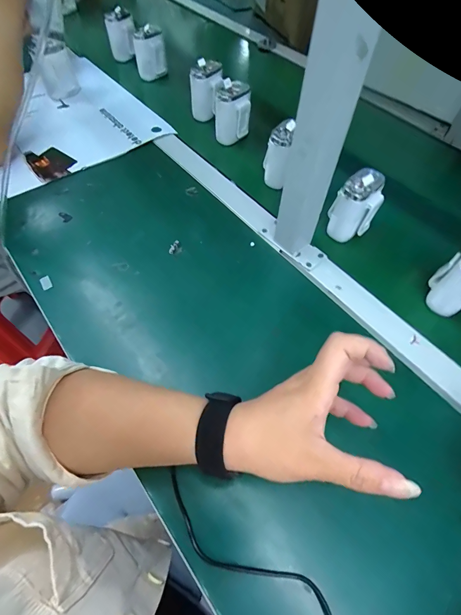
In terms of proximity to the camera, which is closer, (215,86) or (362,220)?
(362,220)

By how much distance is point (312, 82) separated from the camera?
28.1cm

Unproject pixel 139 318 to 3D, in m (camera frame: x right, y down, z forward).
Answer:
(-0.112, 0.014, 0.391)

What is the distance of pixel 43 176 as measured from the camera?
527 millimetres

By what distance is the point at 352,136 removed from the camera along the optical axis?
89.2cm

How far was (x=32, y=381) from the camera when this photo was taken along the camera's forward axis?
0.24 m

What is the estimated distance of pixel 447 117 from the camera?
591 millimetres

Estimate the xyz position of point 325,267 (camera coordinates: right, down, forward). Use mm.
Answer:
(128, -54, 430)

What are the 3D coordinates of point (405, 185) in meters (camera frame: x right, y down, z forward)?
(0.490, -0.343, 0.898)

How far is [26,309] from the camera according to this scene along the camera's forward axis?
1267mm

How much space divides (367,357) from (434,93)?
2.008ft

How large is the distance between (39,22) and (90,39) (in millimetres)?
451

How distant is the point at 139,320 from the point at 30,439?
173 millimetres

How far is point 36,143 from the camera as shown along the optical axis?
0.58 metres

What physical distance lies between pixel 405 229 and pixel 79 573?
1.05m

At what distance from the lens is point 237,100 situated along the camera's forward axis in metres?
0.53

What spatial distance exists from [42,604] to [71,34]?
4.017 ft

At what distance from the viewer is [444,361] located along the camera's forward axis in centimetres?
36.3

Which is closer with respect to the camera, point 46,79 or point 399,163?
point 46,79

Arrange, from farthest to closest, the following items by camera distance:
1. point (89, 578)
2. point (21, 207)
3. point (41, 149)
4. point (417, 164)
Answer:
point (417, 164) → point (41, 149) → point (21, 207) → point (89, 578)

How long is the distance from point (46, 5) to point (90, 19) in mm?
483

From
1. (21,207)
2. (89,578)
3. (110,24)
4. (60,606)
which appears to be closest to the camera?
(60,606)
